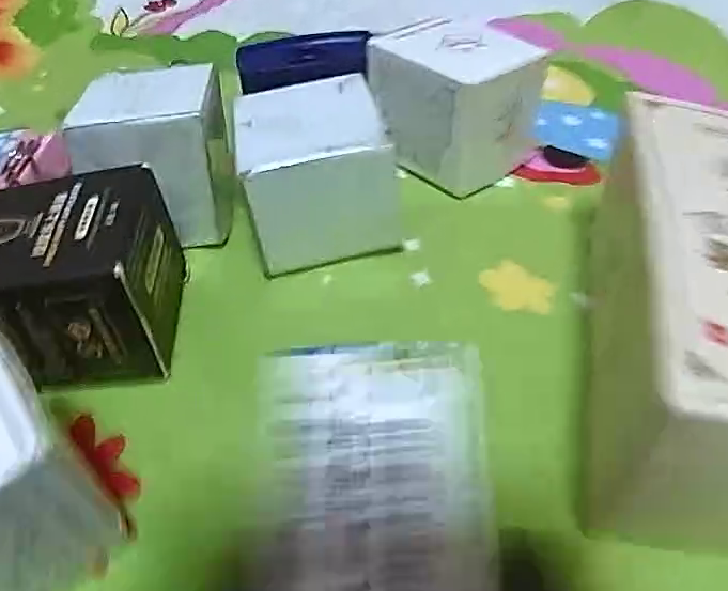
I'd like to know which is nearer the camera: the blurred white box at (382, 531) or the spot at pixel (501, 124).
the blurred white box at (382, 531)
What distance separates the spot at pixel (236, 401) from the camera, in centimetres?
15.2 centimeters
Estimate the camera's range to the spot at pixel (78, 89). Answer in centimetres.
27.7 centimeters
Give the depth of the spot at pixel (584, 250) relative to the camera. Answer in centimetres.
18.3 centimeters
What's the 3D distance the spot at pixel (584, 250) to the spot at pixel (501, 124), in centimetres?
4.6 centimeters
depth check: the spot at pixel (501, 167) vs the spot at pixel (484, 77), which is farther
the spot at pixel (501, 167)
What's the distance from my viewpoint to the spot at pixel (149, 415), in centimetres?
15.0 centimeters
